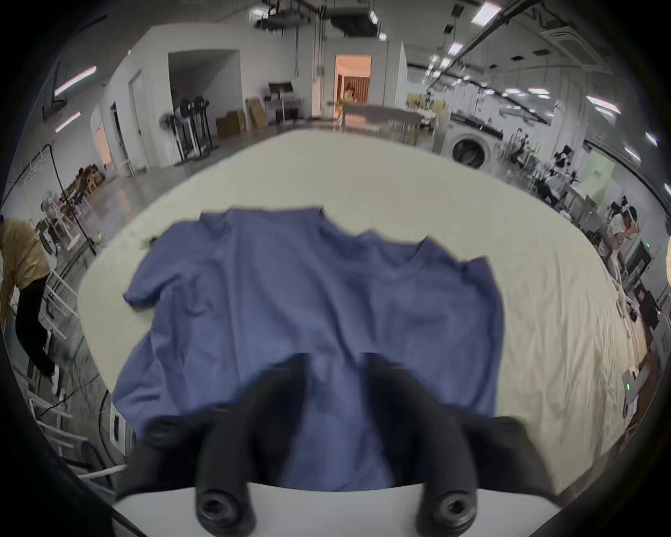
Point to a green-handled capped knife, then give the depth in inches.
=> This photo doesn't show any green-handled capped knife.
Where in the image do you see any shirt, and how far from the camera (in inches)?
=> (x=318, y=312), 8.1in
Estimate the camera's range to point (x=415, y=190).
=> 17.0in
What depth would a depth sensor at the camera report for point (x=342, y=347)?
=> 7.4in
